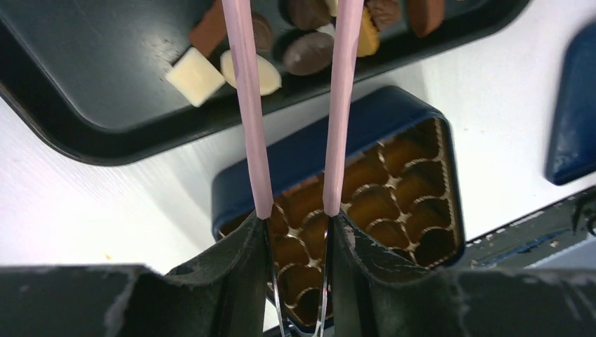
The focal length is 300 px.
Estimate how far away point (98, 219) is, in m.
0.242
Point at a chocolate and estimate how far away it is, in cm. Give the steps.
Location: (309, 52)
Endpoints: (301, 37), (318, 71)
Size in the image = sqrt((318 - 301)^2 + (71 - 37)^2) = 38 px
Physical size: about 2.4 cm
Distance = focal length * physical size / size in the image = 300 * 2.4 / 38 = 18.9 cm
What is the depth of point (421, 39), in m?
0.218
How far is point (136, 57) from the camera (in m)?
0.190
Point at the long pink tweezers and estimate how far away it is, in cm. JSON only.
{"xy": [242, 49], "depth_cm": 8.9}
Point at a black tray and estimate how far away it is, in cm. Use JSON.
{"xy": [90, 53], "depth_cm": 18.3}
